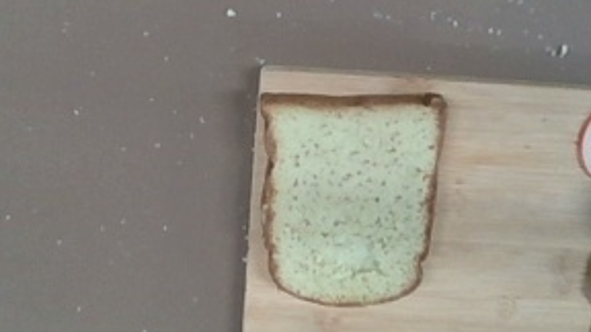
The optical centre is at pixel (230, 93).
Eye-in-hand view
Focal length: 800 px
<question>Hey, could you tell me where the slice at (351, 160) sits relative to the gripper camera? Give me x, y, z in inches, with the axes defined as x right, y up, z backward.</question>
<answer>[3.0, -1.7, -19.7]</answer>
